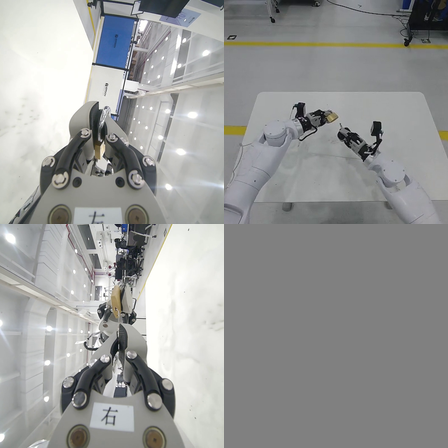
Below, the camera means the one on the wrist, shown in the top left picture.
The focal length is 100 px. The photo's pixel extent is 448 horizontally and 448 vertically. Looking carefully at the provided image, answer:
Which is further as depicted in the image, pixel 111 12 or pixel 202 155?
pixel 202 155

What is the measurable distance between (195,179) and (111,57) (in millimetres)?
4716

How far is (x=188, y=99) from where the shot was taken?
4.243 meters

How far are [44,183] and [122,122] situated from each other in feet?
24.626

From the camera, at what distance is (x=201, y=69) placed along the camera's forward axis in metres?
3.639

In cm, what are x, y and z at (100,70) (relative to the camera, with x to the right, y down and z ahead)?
(-31.4, -116.3, 284.8)

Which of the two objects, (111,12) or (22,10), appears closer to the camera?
(22,10)

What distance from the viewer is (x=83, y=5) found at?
1553 mm

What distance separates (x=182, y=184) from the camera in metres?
3.697

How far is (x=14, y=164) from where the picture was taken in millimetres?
186

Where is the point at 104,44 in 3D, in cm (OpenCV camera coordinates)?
(-19.0, -185.9, 272.9)

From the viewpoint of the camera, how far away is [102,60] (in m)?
2.809

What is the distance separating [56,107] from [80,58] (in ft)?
0.751

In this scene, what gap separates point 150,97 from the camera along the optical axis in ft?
20.734

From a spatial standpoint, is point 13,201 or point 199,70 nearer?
point 13,201

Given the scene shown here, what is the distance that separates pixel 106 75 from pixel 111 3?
164.8 centimetres

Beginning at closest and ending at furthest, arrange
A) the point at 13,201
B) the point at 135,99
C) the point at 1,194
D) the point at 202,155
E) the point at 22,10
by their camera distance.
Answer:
the point at 22,10, the point at 1,194, the point at 13,201, the point at 202,155, the point at 135,99

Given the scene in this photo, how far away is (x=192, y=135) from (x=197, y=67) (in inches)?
96.49

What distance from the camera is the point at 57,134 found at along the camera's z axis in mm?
369

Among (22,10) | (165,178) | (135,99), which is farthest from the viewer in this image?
(135,99)

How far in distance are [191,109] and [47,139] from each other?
16.299ft

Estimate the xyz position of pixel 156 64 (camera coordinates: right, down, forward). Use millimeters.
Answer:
(2408, -2618, 5698)

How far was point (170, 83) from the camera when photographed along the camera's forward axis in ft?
15.526
